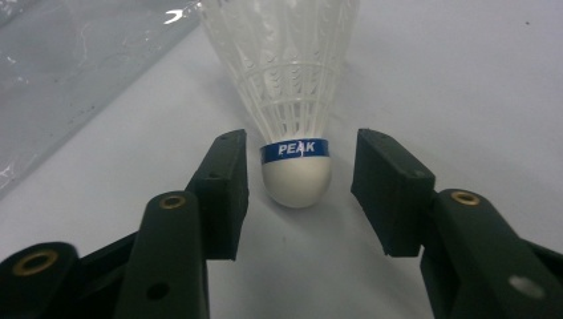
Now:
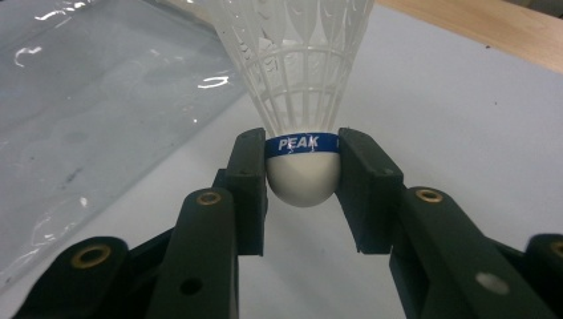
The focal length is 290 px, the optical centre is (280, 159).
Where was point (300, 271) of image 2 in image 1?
[254, 267]
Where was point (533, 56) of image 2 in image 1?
out of view
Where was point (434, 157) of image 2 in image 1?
[439, 103]
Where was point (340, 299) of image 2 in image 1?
[306, 304]
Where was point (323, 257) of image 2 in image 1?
[284, 246]
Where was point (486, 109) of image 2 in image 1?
[513, 32]
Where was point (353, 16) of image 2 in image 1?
moved
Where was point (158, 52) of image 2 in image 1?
out of view
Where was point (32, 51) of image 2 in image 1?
out of view
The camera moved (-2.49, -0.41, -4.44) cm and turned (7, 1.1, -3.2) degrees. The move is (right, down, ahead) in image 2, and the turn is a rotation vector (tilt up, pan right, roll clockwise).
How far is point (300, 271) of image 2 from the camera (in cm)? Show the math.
Same point in image 1: (254, 267)
Lens distortion: small
Without the rotation = (254, 267) rotated by (-7, -1.1, 3.2) degrees = (239, 308)
Disparity in x = 239 - 300 = -61 px
Pixels from centre = 239 - 280 = -41 px
Depth = (focal length * move right - pixels from centre * move ahead) / disparity = (290 * (-2.49) - (-41) * (-4.44)) / (-61) = (-722.1 - 182.04) / (-61) = -904.14 / (-61) = 14.8 cm
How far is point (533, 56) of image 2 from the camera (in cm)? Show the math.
Same point in image 1: out of view, so can't triangulate
Depth ≈ 22.6 cm
